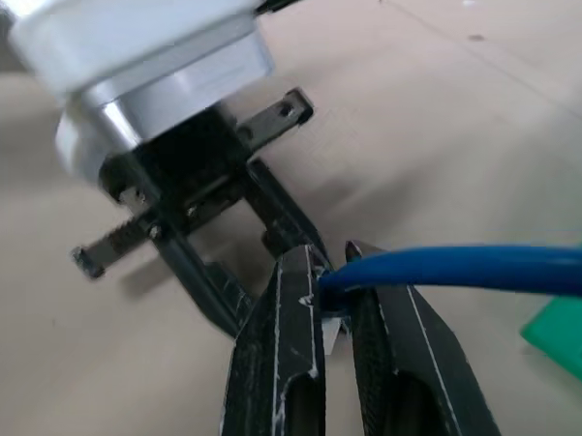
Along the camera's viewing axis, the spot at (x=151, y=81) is 8 cm out.
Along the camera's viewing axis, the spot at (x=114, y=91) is 7 cm out.
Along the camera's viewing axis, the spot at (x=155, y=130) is 8 cm out.
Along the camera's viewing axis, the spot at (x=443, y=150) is 20 cm out.
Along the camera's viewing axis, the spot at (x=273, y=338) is 6 cm out.
